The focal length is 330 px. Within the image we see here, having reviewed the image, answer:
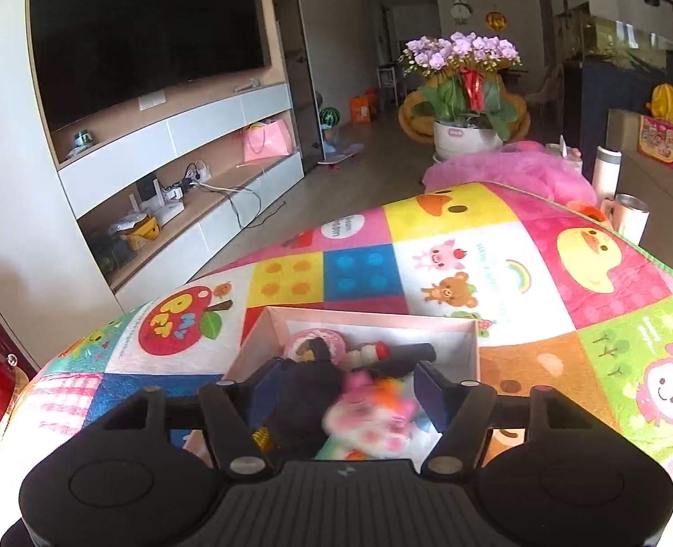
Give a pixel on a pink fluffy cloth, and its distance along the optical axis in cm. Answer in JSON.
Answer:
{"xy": [512, 169], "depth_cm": 61.2}

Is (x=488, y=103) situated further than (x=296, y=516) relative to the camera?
Yes

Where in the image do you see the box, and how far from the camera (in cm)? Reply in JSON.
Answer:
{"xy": [368, 319], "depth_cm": 28.8}

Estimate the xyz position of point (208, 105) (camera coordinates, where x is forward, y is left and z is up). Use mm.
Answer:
(1449, 644, 850)

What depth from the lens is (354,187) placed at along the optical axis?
2.120 metres

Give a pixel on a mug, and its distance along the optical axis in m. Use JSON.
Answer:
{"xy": [628, 214], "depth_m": 0.491}

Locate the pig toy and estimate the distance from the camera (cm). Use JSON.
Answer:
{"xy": [373, 420], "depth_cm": 16.8}

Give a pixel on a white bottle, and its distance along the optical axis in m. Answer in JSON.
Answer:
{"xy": [607, 174], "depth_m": 0.560}

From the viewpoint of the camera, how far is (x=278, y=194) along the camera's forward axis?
2105 millimetres

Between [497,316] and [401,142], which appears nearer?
[497,316]

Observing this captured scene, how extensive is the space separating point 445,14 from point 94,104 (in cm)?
527.5

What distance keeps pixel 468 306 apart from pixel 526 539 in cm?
36.6

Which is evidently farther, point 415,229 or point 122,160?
point 122,160

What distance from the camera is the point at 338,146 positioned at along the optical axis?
2929mm

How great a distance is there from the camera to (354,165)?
2474 millimetres

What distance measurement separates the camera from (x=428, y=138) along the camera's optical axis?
5.463ft

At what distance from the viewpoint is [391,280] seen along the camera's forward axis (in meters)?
0.420

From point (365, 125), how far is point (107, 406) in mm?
3917

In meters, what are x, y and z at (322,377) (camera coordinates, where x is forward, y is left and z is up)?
(0.226, 0.010, -0.072)

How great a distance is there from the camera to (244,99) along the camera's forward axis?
168.8 cm

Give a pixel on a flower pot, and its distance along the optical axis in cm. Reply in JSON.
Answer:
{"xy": [465, 138], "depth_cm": 97.1}

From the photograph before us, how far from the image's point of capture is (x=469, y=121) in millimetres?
970

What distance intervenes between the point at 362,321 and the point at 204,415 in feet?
0.734
